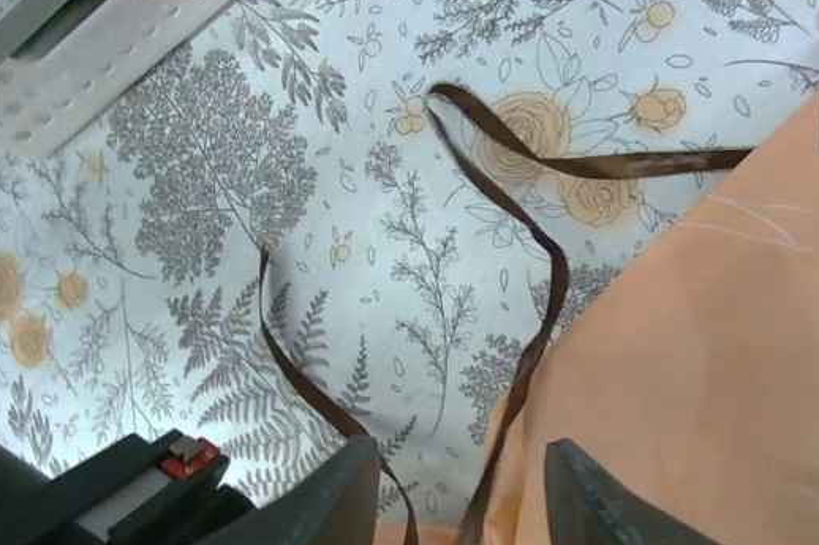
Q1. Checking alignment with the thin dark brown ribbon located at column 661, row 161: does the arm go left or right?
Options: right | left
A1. right

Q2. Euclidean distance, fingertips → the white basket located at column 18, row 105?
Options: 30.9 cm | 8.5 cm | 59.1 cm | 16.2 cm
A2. 30.9 cm

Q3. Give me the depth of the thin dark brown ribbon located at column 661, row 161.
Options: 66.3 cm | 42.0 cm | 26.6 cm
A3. 26.6 cm

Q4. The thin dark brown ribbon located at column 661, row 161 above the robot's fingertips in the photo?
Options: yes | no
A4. yes

